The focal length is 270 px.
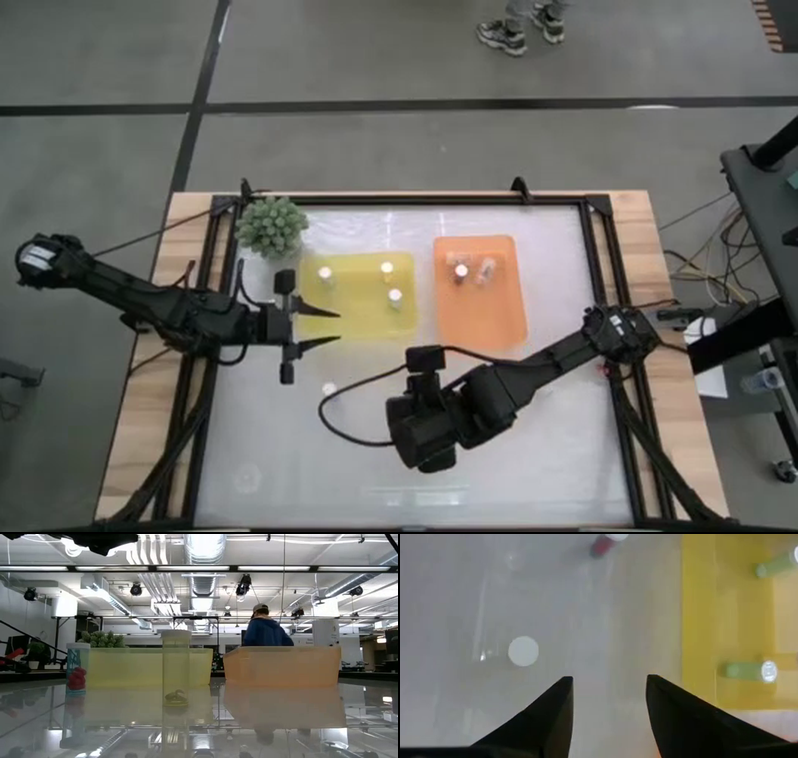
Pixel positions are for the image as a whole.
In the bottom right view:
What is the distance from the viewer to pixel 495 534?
0.293 meters

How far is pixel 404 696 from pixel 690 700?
0.924ft

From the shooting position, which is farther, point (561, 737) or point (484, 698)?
point (484, 698)

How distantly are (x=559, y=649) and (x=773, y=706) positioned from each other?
310 mm

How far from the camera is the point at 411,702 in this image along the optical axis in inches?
10.14

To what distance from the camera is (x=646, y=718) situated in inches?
13.00

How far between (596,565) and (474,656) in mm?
174

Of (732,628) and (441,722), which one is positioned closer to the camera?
(441,722)

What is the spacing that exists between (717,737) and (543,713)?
0.044 m

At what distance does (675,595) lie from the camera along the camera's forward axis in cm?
35.3

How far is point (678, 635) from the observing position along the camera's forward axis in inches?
13.78

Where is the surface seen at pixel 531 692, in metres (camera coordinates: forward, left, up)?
(0.292, 0.074, -0.051)

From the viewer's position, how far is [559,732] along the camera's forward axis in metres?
0.074

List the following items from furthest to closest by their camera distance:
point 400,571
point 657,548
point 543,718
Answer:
1. point 657,548
2. point 400,571
3. point 543,718

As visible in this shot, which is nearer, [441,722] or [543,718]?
[543,718]

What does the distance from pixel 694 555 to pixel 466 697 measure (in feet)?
1.040

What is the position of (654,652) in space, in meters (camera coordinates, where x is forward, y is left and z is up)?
(0.339, -0.070, -0.007)

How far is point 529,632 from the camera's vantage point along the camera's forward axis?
0.971 ft

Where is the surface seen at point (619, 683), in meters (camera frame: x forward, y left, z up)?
(0.323, -0.024, -0.045)

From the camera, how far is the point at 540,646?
0.298 m

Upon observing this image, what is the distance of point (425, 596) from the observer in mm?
268

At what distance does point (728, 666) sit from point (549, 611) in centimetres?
25.2

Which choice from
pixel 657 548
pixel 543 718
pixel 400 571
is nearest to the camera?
pixel 543 718
